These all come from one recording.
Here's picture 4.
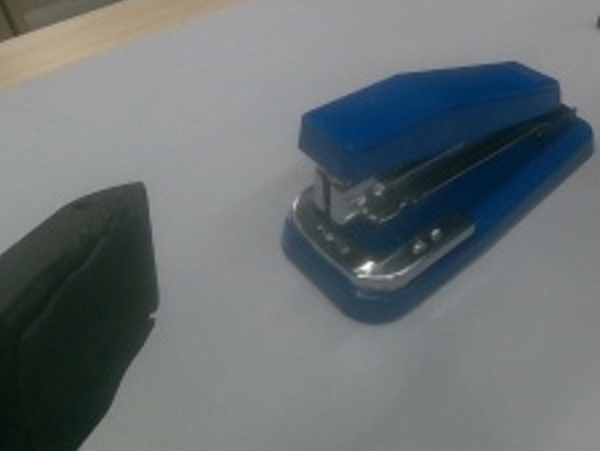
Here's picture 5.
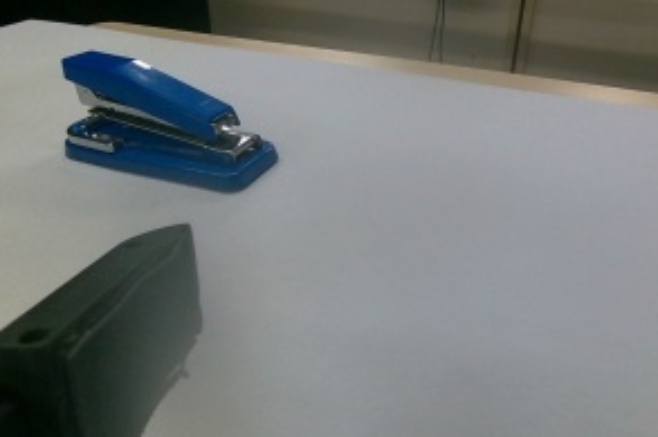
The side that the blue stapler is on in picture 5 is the left.
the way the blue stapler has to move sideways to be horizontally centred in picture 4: left.
